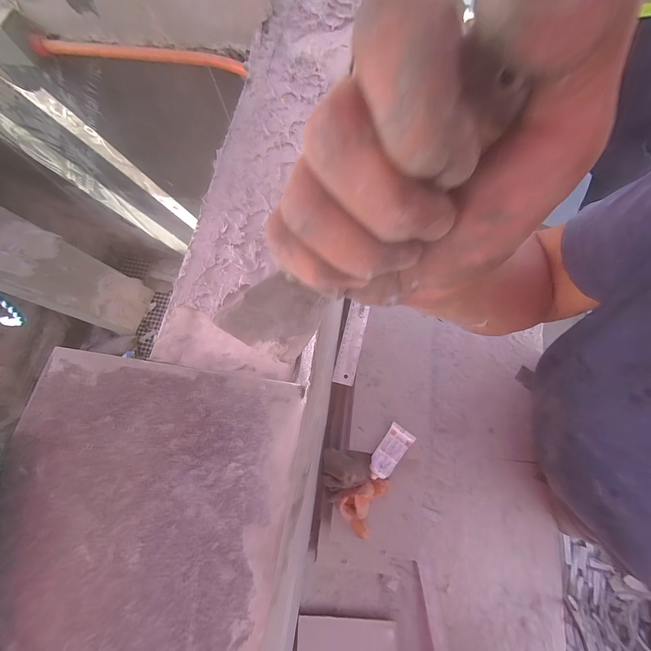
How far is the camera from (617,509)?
0.811 ft

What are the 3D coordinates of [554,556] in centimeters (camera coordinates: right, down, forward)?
(41.2, 41.5, 52.2)

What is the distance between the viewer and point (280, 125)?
34.1cm

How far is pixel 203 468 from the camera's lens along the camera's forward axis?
207mm

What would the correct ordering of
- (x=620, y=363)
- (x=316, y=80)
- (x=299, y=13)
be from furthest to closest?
(x=299, y=13) → (x=316, y=80) → (x=620, y=363)

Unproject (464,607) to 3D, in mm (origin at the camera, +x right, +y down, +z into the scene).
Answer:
(243, 494, 507)

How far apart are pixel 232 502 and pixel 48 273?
1406mm

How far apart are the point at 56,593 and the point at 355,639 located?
0.514 meters

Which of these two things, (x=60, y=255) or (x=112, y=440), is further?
(x=60, y=255)

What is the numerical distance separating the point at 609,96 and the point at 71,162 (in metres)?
1.425

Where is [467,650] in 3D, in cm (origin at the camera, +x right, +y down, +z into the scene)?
(23.9, 55.0, 49.0)

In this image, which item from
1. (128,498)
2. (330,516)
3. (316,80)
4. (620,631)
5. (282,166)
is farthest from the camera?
(620,631)

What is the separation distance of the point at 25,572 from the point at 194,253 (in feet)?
0.864

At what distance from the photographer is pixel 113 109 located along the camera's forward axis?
2.516 ft

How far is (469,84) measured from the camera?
7.9 centimetres

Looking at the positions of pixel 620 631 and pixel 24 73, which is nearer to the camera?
pixel 24 73

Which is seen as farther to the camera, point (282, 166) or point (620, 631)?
point (620, 631)

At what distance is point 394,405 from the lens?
0.536 m

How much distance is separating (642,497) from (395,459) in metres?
0.318

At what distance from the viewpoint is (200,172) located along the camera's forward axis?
0.935 metres

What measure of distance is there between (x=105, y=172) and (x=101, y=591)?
1.284 m

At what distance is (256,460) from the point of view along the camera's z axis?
0.206 m

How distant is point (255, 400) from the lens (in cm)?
22.0
